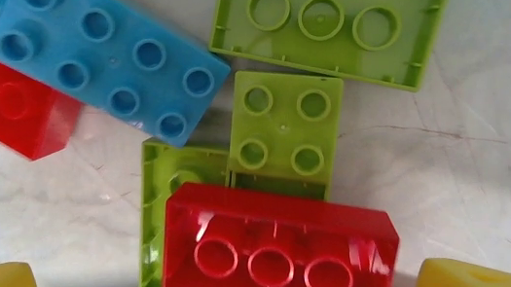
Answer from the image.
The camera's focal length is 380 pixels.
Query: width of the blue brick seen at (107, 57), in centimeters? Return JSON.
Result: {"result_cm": 3.2}
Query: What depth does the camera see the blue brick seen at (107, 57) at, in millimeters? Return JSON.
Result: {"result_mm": 110}
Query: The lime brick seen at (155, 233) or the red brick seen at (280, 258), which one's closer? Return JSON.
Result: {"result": "red brick"}
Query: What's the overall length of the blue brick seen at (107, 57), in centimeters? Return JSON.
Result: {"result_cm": 6.2}
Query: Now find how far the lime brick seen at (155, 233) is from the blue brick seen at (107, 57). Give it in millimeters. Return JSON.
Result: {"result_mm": 70}
